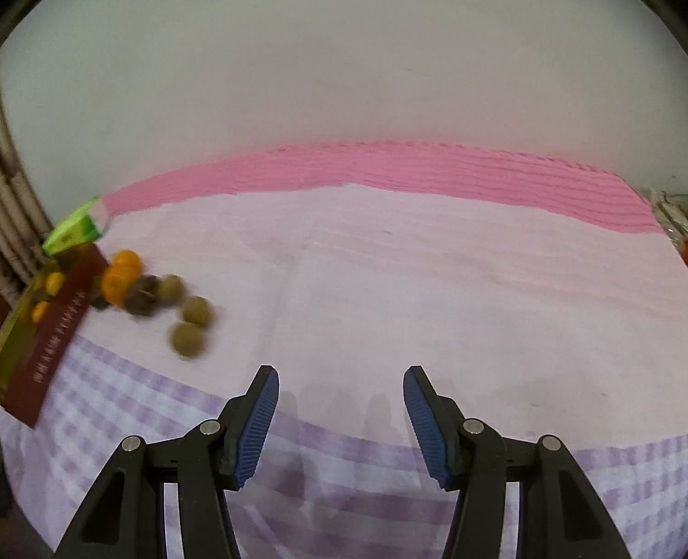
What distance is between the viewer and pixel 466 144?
36.6 cm

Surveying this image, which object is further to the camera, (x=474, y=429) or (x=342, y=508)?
(x=342, y=508)

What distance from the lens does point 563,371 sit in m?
0.126

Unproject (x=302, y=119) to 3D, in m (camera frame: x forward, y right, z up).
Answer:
(0.400, -0.065, 0.258)

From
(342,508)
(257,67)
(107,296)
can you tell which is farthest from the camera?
(257,67)

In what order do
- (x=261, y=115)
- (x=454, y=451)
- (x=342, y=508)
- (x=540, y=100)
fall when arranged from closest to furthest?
(x=454, y=451)
(x=342, y=508)
(x=540, y=100)
(x=261, y=115)

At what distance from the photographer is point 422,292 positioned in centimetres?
18.6

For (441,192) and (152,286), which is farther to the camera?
(441,192)

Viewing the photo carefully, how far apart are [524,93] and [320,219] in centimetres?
35.5

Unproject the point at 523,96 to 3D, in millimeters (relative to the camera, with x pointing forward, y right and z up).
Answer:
(282, 257, 269)

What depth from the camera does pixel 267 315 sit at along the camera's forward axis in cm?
18.9

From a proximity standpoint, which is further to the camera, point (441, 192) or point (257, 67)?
point (257, 67)

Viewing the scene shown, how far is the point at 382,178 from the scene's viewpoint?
0.310 m

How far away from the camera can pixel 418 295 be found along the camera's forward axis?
0.184m

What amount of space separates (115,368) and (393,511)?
227 millimetres

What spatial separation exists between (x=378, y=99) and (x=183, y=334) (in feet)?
1.274

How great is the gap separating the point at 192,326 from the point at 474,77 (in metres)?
0.443

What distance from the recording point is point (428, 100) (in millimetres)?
336

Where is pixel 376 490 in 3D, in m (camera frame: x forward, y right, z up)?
(0.104, 0.016, -0.097)

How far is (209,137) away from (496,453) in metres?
0.580

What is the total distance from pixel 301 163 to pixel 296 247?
0.635ft

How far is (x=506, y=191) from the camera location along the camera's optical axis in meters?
0.270

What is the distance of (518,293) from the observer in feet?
0.566
